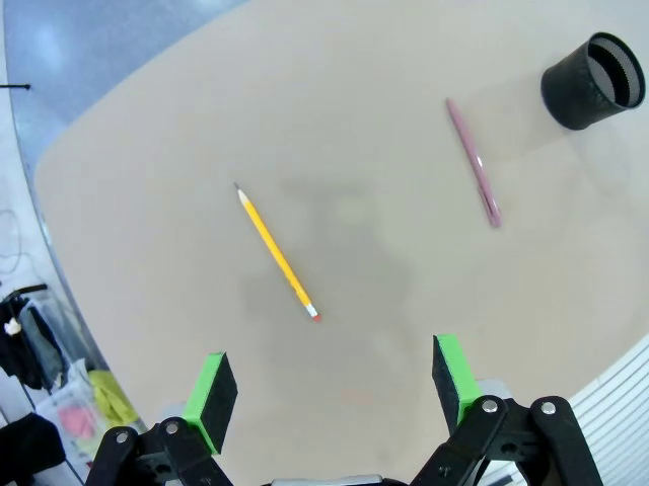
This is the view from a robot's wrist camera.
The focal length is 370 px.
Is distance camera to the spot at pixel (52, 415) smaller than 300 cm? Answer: yes
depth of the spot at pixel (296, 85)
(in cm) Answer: about 35.9 cm
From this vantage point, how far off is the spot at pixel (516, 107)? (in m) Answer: about 0.346 m
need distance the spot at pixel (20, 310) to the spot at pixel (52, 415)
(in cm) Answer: about 49.4 cm
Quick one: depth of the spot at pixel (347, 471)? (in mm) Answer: about 379 mm
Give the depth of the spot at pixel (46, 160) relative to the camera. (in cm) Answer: about 38.1 cm
